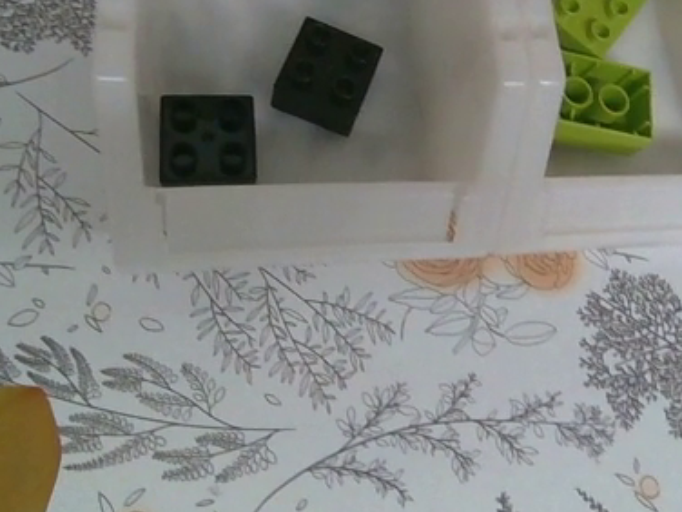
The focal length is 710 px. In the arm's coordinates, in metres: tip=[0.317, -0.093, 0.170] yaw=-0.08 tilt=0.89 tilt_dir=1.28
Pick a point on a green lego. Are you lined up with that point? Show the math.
Green lego: at (595, 6)
Going straight down, the gripper lands at: (288, 445)
Error right in the image ≈ 0.116 m
Error up in the image ≈ 0.169 m
Image right, in the arm's axes = (cos(yaw), sin(yaw)) = (cos(-0.08), sin(-0.08)) = (0.997, -0.080)
Image up, in the arm's axes = (-sin(yaw), cos(yaw)) = (0.080, 0.997)
Move = error right × image right + error up × image up = 0.116 × (0.997, -0.080) + 0.169 × (0.080, 0.997) = (0.129, 0.159) m
New position = tip + move = (0.317, -0.093) + (0.129, 0.159) = (0.446, 0.066) m
Distance to move = √(0.129² + 0.159²) = 0.205 m
Lined up (within 0.02 m)? 0.205 ≥ 0.02, so no
